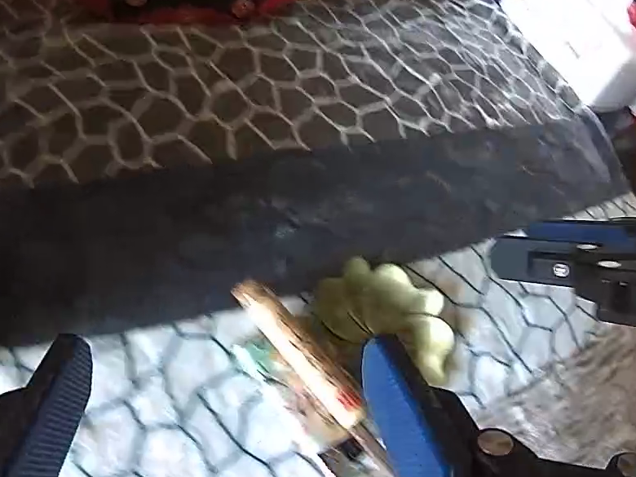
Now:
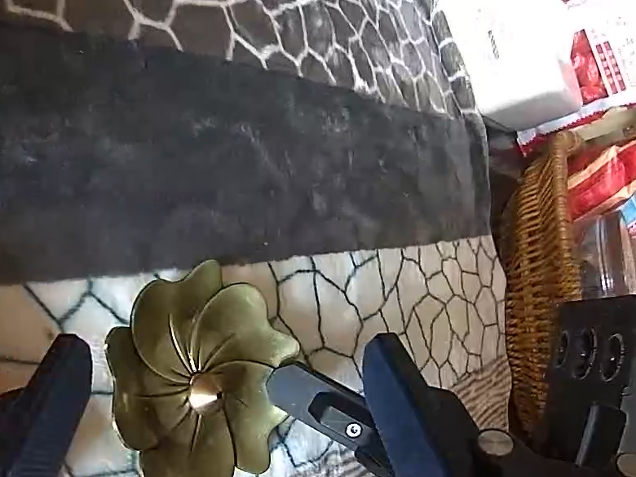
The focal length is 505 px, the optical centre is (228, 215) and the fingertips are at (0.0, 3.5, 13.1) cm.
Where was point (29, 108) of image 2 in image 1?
[309, 196]
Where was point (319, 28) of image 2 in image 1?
[449, 96]
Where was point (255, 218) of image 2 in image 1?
[455, 223]
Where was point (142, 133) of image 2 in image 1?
[373, 194]
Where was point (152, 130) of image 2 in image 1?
[378, 191]
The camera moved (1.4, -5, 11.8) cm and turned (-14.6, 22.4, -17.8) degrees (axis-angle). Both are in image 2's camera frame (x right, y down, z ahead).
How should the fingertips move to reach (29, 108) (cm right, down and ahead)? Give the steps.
Same point in image 1: (309, 196)
Lens distortion: too large to triangulate
Depth by eye ~ 15.9 cm
Right of the camera ~ -6.7 cm
Down from the camera ~ -3.6 cm
From the fingertips = (right, down, depth) - fingertips = (-6.7, -3.6, 15.9) - (0.0, 3.5, 13.1) = (-6.7, -7.1, 2.8) cm
Between the fingers? no
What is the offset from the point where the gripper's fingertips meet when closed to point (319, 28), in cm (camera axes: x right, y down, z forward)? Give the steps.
Same point in image 1: (449, 96)
Lens distortion: too large to triangulate
Depth by eye ~ 27.0 cm
Right of the camera ~ 5.1 cm
Down from the camera ~ -10.6 cm
From the fingertips = (right, down, depth) - fingertips = (5.1, -10.6, 27.0) - (0.0, 3.5, 13.1) = (5.1, -14.1, 13.9) cm
Between the fingers? no
